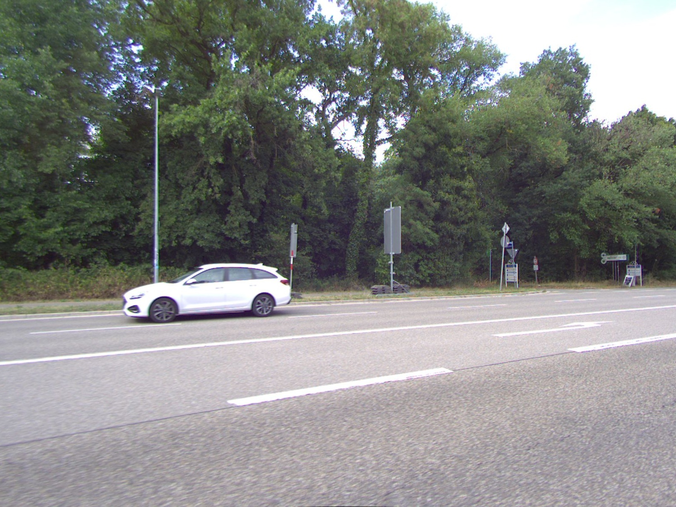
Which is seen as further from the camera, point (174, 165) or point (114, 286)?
point (174, 165)

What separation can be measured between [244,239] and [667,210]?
3462 cm

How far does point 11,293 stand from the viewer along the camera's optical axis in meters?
16.3

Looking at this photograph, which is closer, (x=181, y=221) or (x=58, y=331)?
(x=58, y=331)

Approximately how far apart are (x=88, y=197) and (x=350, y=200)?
14486mm

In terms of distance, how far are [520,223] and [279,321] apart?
3158 cm

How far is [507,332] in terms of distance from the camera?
8.81m

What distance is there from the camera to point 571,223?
117 feet

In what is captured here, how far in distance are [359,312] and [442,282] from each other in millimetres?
15255

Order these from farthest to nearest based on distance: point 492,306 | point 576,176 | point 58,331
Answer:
1. point 576,176
2. point 492,306
3. point 58,331

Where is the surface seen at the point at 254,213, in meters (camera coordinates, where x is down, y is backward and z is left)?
(-2.02, -21.84, 4.30)

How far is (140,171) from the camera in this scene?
2115cm

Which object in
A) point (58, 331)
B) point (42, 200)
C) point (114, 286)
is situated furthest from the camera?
point (42, 200)

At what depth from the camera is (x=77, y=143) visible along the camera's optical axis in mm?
18659

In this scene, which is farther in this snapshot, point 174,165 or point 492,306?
point 174,165

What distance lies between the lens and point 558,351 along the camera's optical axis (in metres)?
6.87

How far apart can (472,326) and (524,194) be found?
31.8 metres

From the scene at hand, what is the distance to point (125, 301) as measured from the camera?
14.3 metres

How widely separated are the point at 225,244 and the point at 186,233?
2114 millimetres

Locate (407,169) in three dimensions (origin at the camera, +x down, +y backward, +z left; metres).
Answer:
(-5.16, -26.50, -4.44)

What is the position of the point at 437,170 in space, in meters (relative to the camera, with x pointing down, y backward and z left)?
(-5.12, -26.70, -6.42)

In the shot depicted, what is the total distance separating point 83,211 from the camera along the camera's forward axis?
18.8 m

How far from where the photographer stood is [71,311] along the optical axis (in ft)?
40.5
